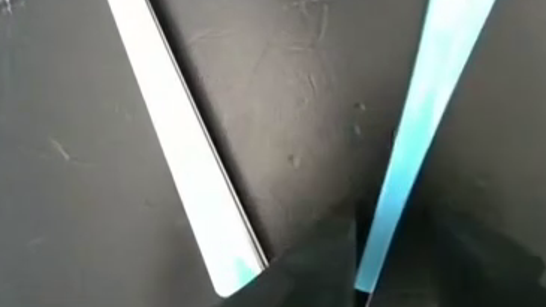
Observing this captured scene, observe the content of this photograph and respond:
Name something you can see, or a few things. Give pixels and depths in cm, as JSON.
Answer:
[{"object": "silver spoon", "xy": [154, 86], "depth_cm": 11.6}, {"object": "teal-blue spoon", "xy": [439, 57], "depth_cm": 10.2}]

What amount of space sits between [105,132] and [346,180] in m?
0.057

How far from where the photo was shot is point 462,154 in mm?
102

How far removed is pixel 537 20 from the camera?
0.098 meters

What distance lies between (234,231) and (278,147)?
2.1cm

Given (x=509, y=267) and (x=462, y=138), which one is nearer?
(x=509, y=267)

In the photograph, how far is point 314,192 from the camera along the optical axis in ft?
0.358

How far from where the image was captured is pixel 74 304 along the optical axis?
4.78 inches

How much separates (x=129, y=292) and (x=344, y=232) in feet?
0.193

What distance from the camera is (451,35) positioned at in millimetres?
101

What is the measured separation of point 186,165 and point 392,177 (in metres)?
0.047

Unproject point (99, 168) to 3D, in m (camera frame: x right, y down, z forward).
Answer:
(-0.039, 0.003, 0.119)

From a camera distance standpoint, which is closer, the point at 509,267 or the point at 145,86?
the point at 509,267

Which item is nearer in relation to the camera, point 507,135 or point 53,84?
point 507,135

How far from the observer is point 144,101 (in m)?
0.117

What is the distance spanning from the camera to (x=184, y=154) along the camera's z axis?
115 mm

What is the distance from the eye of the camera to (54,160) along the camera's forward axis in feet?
0.398

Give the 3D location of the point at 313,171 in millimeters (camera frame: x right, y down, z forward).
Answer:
(9, 4, 109)
